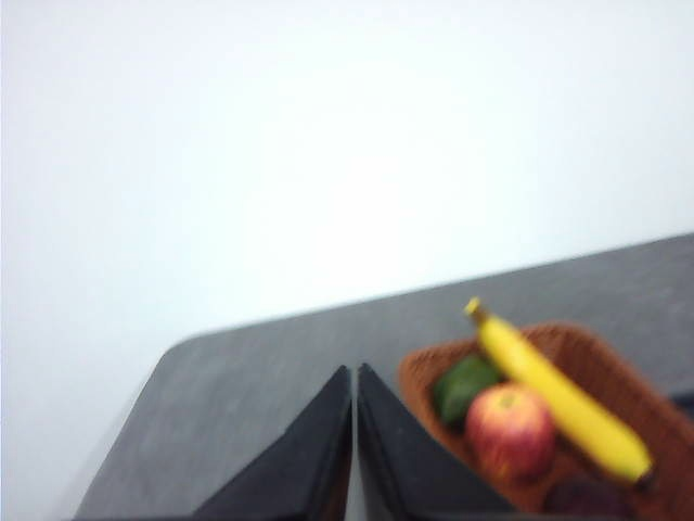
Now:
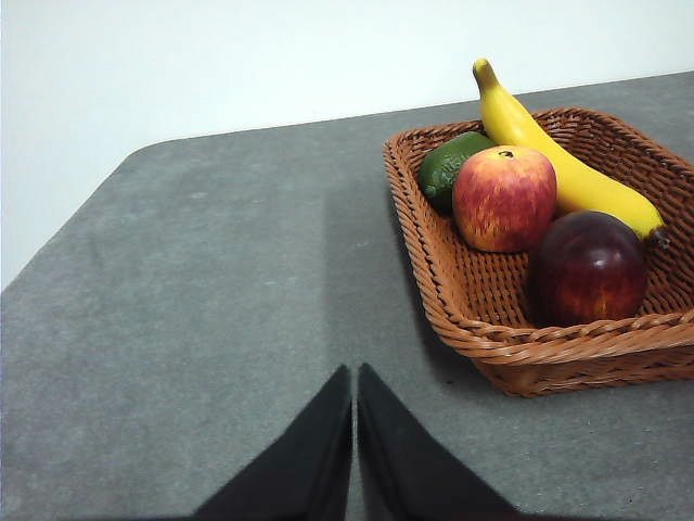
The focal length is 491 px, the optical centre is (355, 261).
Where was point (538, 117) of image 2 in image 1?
[529, 336]
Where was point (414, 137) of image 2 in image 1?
[424, 358]
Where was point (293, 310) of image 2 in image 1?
out of view
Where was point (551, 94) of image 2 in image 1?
[536, 272]
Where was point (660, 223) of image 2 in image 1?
[647, 466]
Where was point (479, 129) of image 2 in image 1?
[479, 352]
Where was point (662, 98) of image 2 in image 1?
[637, 275]
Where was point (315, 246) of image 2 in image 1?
hidden
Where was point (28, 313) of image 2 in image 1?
out of view
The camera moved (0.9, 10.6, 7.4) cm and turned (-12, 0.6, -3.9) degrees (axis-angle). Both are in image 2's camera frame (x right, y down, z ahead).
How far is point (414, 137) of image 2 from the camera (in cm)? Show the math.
In image 1: (424, 358)
Lens distortion: small
Corrected for the turn = (424, 358) rotated by (12, -0.6, 3.9) degrees = (414, 258)
Disparity in y = 258 − 137 = 121 px
Pixels from centre = 258 − 261 = -3 px
Depth = (focal length × move down − pixels from centre × move ahead) ÷ disparity = (491 × 10.6 − (-3) × 7.4) ÷ 121 = (5204.6 − (-22.2)) ÷ 121 = 5226.8 ÷ 121 = 43.2 cm
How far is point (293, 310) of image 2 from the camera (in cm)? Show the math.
In image 1: out of view, so can't triangulate
Estimated depth ≈ 34.0 cm
